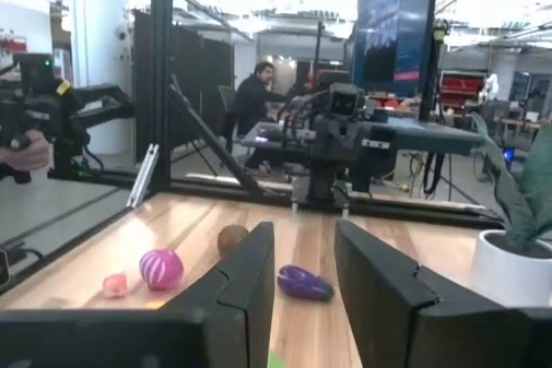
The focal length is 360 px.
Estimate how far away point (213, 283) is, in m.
0.067
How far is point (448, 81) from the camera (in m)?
4.729
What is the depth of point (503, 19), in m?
4.540
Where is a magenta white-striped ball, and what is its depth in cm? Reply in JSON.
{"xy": [162, 269], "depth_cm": 41.9}
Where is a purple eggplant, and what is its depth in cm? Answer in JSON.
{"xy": [303, 285], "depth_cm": 43.7}
